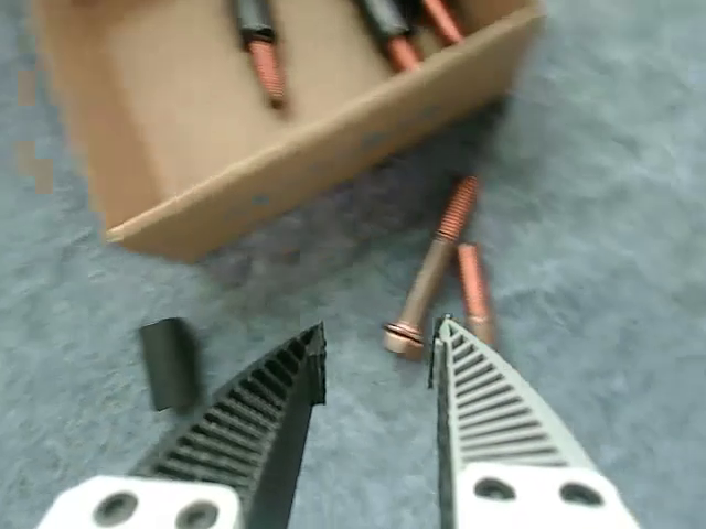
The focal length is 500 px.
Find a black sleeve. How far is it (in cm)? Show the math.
Position in the image: (170, 360)
Edge pixels: (146, 371), (199, 361)
Span in the image = √((199 - 146)² + (371 - 361)²) = 54 px
Physical span ≈ 2.1 cm
Distance = focal length · physical span / span in the image = 500 · 2.1 / 54 = 19.4 cm
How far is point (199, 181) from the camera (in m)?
0.216
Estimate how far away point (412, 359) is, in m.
0.192
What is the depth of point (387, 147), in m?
0.192
